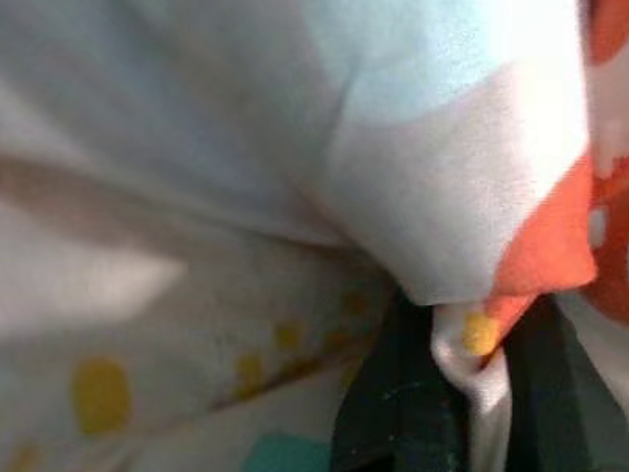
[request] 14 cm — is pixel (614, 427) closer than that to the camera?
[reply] Yes
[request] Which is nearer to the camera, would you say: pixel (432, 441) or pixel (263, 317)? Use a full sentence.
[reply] Comparing how far pixel (432, 441) and pixel (263, 317) are from the camera, the nearer is pixel (432, 441).
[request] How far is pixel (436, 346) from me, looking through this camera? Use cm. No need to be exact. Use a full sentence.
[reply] The estimated depth of pixel (436, 346) from the camera is 7 cm.
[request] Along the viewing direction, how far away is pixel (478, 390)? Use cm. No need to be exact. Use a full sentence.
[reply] The depth of pixel (478, 390) is 7 cm.
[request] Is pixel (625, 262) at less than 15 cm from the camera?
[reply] Yes
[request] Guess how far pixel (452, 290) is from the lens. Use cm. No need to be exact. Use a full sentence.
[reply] Relative to the camera, pixel (452, 290) sits at a depth of 7 cm.
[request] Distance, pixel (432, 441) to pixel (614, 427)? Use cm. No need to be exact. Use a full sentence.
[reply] A string stretched from pixel (432, 441) to pixel (614, 427) would measure 2 cm.
